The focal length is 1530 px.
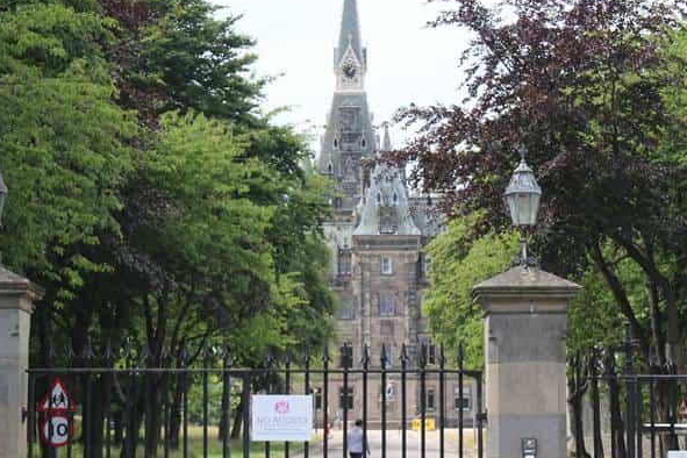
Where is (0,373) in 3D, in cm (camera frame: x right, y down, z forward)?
(-335, 142, 1506)

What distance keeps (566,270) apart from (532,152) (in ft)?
9.43

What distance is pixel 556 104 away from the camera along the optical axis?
31900 mm

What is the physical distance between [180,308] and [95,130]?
2076 centimetres

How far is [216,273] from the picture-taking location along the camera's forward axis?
3781 cm

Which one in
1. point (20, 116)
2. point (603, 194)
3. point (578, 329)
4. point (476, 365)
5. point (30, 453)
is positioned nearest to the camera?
point (30, 453)

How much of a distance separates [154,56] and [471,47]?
11962 mm

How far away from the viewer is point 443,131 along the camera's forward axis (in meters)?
33.3

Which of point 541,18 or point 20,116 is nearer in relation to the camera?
point 20,116

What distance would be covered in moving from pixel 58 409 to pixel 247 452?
27.5 ft

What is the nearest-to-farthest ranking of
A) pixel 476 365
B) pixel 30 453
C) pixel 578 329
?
1. pixel 30 453
2. pixel 578 329
3. pixel 476 365

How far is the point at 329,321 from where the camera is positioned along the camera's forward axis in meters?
70.9

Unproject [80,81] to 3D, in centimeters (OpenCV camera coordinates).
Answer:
(-437, -245, 2554)

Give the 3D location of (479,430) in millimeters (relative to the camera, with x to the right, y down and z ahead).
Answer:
(1281, 1899, 14452)

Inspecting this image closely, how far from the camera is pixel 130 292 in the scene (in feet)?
119

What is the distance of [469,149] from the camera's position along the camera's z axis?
1308 inches

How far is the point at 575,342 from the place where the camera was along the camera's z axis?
47.8 metres

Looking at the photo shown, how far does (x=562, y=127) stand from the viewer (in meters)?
32.5

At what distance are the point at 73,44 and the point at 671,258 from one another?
700 inches

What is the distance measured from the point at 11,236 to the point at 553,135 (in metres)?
13.1

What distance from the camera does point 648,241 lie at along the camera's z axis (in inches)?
1369

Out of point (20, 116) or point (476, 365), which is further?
point (476, 365)

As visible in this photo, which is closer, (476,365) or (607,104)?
(607,104)
